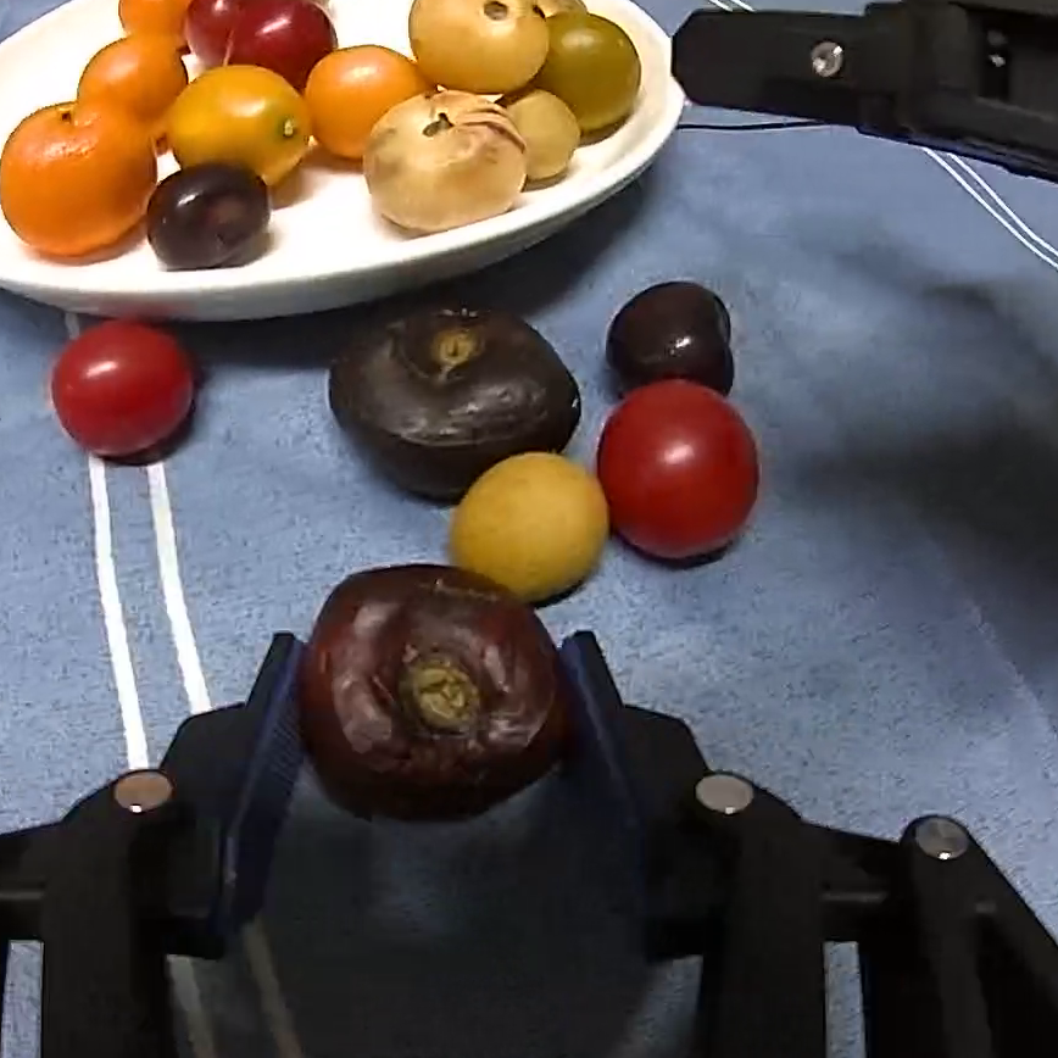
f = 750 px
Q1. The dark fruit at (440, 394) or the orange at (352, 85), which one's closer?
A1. The dark fruit.

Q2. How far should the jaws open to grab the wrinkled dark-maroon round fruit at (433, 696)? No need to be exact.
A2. 4 centimetres.

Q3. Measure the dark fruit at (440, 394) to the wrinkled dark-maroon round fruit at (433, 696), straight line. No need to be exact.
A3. 6 centimetres.

